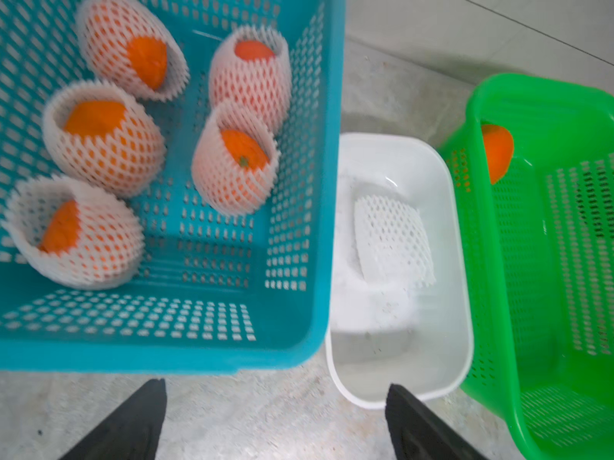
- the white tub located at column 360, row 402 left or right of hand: Right
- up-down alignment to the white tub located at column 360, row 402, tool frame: 132 mm down
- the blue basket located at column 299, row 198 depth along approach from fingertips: 150 mm
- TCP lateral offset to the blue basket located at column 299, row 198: 18 mm right
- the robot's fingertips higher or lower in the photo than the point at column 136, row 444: Higher
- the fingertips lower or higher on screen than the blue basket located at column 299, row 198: Lower
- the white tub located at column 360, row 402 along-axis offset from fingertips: 79 mm
